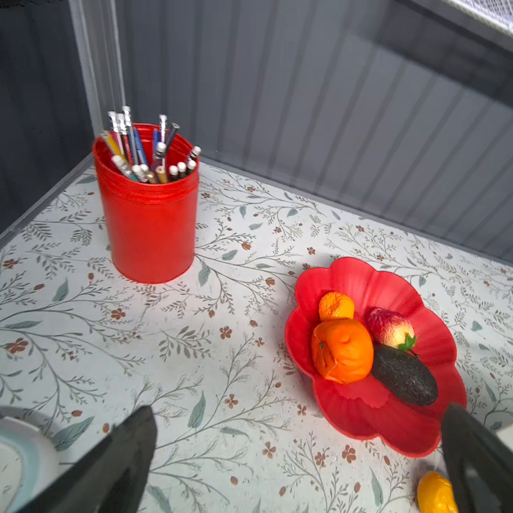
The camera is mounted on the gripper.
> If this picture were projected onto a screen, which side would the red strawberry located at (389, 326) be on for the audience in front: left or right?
Right
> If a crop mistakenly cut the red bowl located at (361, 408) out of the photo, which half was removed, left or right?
Right
